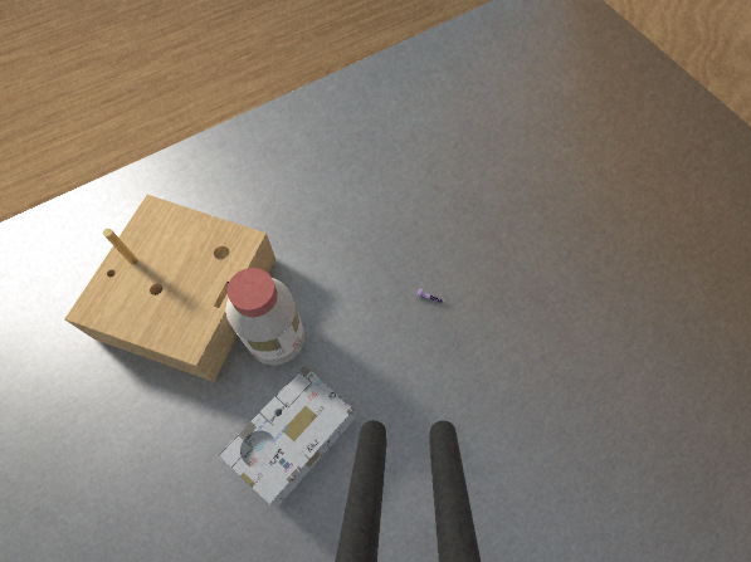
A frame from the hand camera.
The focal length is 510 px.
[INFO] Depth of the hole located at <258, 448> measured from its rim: 5 mm
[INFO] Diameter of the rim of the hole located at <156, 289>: 9 mm
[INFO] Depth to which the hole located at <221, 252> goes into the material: 5 mm
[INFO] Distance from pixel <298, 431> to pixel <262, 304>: 96 mm
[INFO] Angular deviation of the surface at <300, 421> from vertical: 90°
